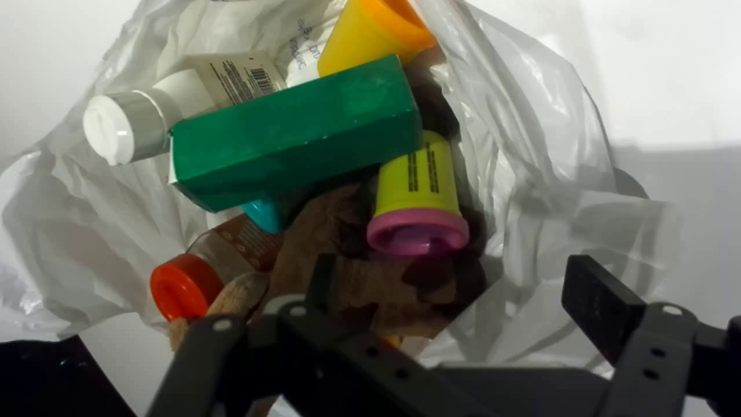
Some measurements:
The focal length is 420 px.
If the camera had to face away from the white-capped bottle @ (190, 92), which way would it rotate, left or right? Right.
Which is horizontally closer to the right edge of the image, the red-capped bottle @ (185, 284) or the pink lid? The pink lid.
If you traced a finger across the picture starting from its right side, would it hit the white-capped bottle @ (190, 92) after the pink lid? Yes.
